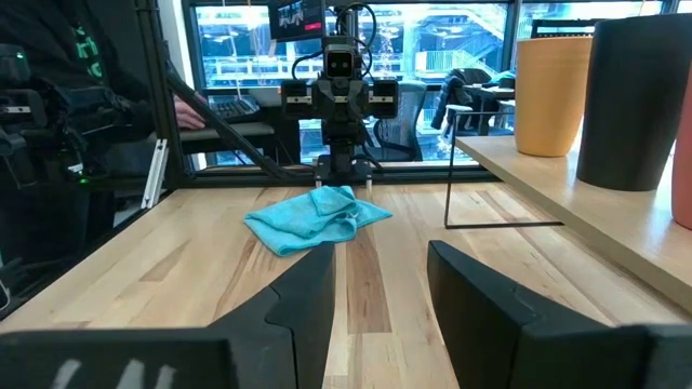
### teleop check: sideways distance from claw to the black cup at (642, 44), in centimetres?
20.0cm to the right

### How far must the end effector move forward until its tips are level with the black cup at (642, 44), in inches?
About 7.1in

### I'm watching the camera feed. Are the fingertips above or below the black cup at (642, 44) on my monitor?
Below

